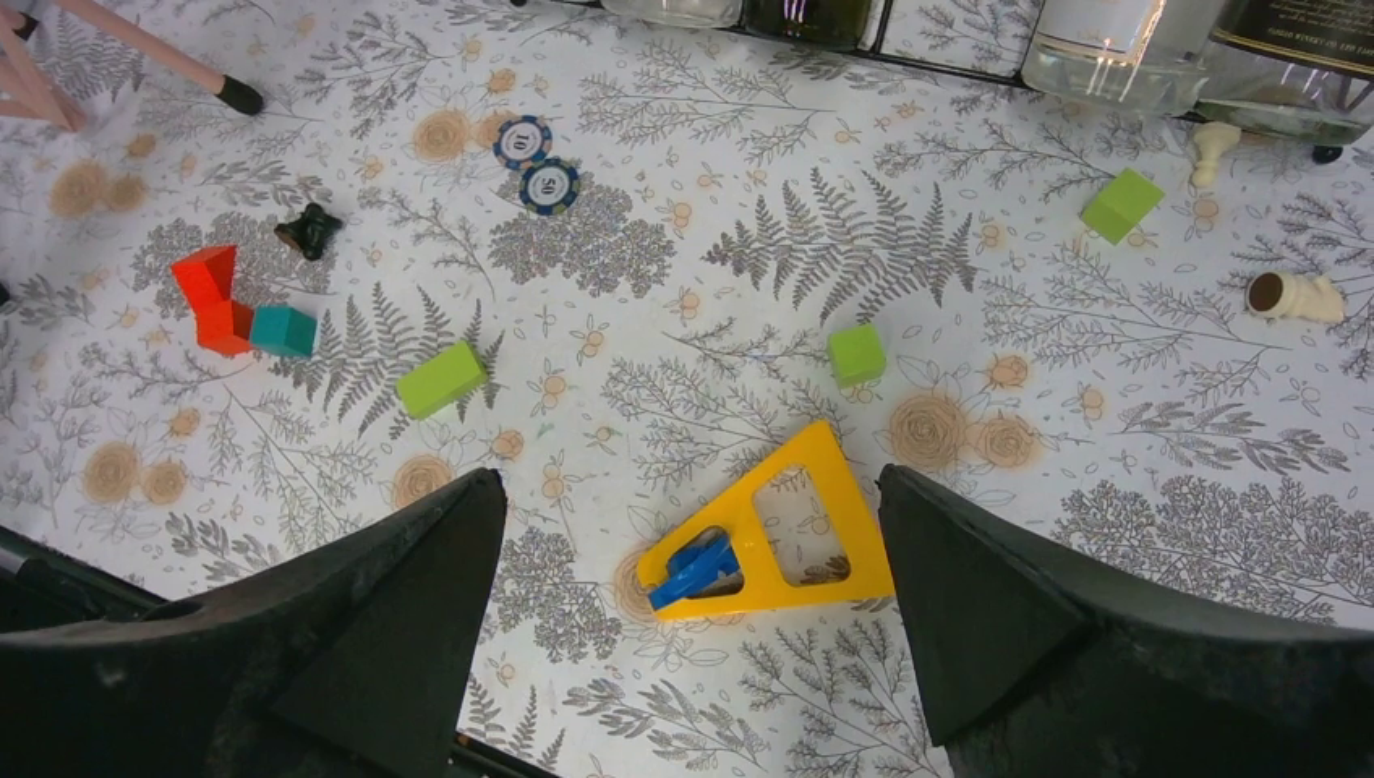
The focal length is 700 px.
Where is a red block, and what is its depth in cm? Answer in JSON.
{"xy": [203, 271], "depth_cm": 44.7}
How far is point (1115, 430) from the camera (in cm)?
36.7
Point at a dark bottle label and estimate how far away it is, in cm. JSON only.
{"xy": [1314, 33], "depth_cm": 31.7}
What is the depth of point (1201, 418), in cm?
36.3
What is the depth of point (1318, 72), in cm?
32.4
